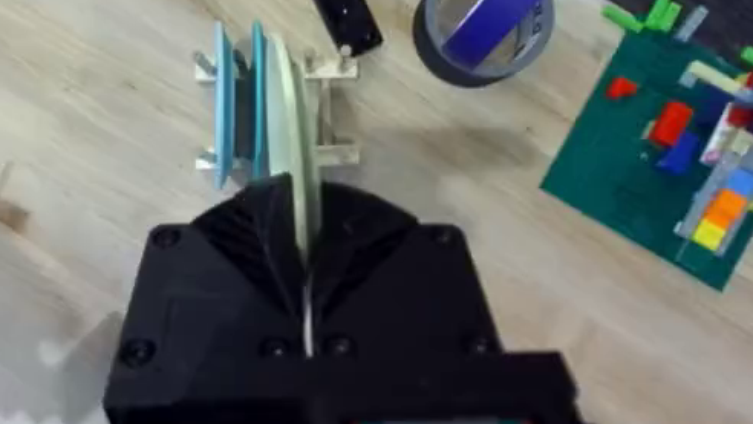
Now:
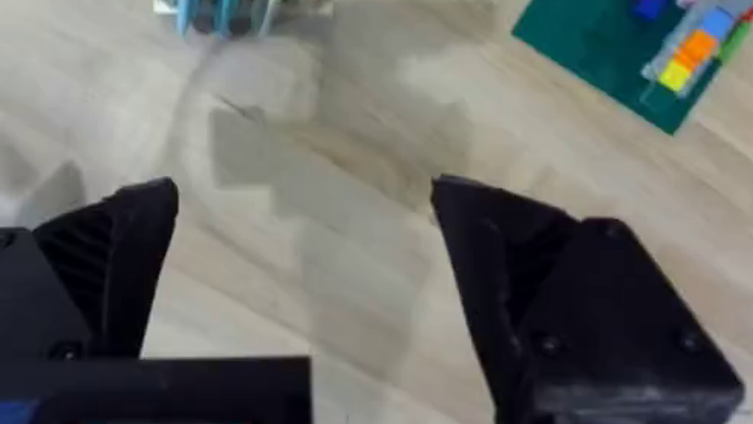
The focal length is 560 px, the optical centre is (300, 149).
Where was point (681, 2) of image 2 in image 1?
[705, 160]
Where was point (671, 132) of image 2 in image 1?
[719, 289]
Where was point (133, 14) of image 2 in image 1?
[179, 170]
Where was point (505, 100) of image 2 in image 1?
[540, 252]
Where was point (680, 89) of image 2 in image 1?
[716, 248]
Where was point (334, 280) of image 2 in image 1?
out of view
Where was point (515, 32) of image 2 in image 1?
[542, 187]
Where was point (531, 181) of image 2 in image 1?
[576, 337]
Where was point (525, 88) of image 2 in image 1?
[559, 240]
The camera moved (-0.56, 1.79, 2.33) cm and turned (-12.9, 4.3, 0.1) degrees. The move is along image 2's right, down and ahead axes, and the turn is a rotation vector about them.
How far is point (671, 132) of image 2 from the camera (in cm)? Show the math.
In image 1: (719, 289)
Lens distortion: small
With the camera's turn undone = (719, 289) rotated by (12.9, -4.3, -0.1) degrees = (646, 156)
Parallax in x = 646 - 671 = -25 px
Pixels from centre = 646 - 300 = 346 px
Depth = (focal length * move right - pixels from centre * move ahead) / parallax = (560 * (-0.56) - 346 * 2.33) / (-25) = (-313.6 - 806.18) / (-25) = -1119.78 / (-25) = 44.8 cm
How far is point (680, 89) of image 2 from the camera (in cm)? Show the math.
In image 1: (716, 248)
Lens distortion: small
With the camera's turn undone = (716, 248) rotated by (12.9, -4.3, -0.1) degrees = (649, 118)
Parallax in x = 649 - 680 = -31 px
Pixels from centre = 649 - 300 = 349 px
Depth = (focal length * move right - pixels from centre * move ahead) / parallax = (560 * (-0.56) - 349 * 2.33) / (-31) = (-313.6 - 813.17) / (-31) = -1126.77 / (-31) = 36.3 cm
